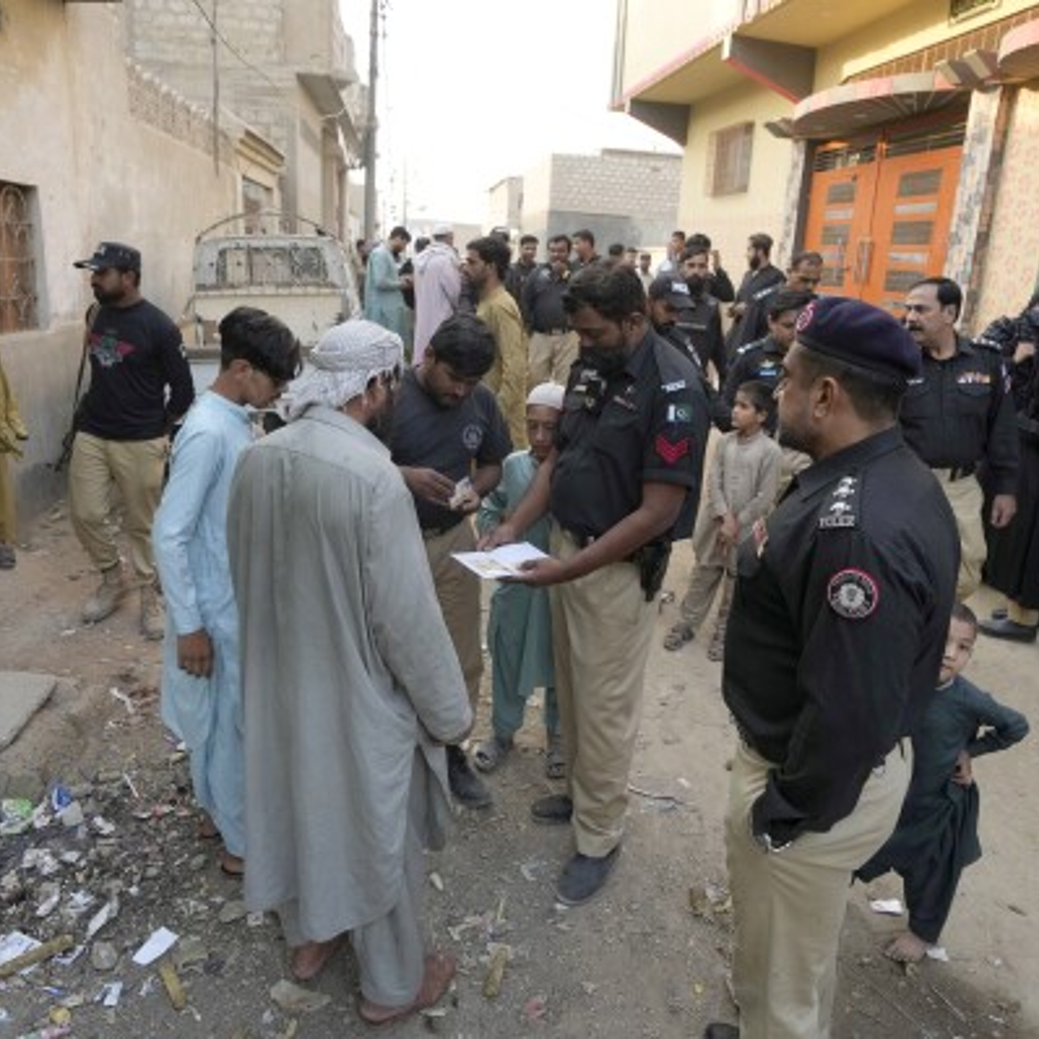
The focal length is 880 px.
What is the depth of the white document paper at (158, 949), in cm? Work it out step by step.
Edges: (137, 965), (171, 930)
Physical size: about 15.0 cm
Apparent size = sqrt((171 - 137)^2 + (965 - 930)^2) = 49 px
Distance = focal length * physical size / apparent size = 880 * 15.0 / 49 = 269.4 cm
